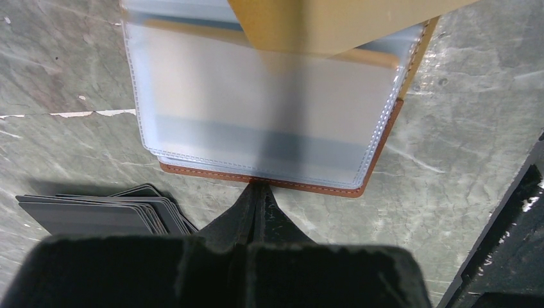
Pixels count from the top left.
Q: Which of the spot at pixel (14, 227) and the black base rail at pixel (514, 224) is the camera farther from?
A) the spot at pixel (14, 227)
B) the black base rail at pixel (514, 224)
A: A)
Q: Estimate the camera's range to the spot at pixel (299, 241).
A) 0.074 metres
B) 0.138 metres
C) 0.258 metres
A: A)
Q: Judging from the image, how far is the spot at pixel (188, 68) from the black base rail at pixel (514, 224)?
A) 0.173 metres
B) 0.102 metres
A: A)
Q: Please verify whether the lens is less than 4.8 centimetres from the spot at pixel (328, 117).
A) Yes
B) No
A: B)
